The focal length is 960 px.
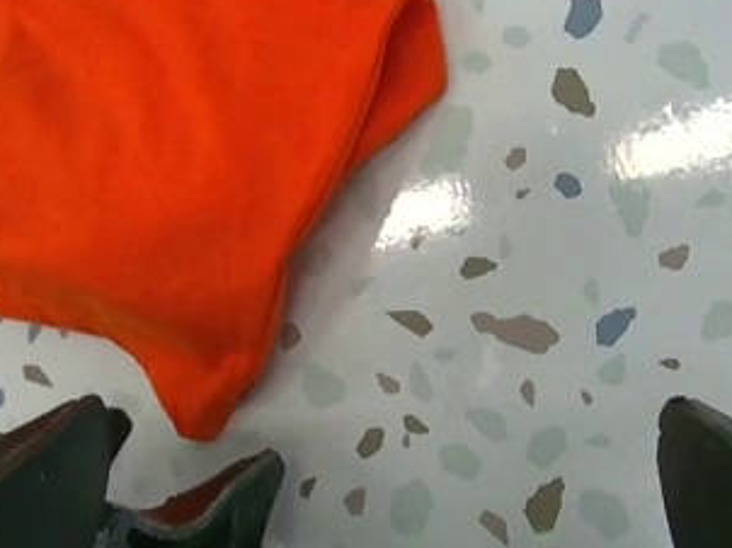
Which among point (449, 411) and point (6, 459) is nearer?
point (6, 459)

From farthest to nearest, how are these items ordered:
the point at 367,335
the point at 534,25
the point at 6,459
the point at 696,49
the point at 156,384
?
the point at 156,384, the point at 367,335, the point at 534,25, the point at 696,49, the point at 6,459

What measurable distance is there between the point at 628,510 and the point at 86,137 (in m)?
0.233

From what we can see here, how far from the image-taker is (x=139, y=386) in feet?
1.301

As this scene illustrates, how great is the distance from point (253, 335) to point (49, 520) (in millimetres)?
224

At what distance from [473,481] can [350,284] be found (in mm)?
84

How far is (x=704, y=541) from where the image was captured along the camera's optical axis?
0.126 m

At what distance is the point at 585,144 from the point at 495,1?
2.37 inches

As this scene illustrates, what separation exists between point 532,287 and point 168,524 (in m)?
0.144

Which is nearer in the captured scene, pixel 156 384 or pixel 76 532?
pixel 76 532

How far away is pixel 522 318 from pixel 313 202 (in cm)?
8.1

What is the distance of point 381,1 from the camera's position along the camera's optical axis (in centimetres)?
32.3

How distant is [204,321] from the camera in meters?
0.348

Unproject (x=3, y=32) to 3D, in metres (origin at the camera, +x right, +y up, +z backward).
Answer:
(-0.143, 0.095, -0.383)

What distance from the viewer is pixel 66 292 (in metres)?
0.369

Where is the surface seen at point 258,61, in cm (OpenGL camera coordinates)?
(-3.7, 7.3, -33.5)

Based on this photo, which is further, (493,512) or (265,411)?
(265,411)

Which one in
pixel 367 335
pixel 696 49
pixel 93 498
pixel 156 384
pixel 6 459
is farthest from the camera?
pixel 156 384

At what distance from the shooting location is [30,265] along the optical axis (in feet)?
1.209

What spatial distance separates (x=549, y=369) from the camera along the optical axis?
0.320 m

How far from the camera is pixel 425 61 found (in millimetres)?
332

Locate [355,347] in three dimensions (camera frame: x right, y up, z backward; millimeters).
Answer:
(-4, -28, -353)

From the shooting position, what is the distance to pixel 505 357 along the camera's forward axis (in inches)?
12.88
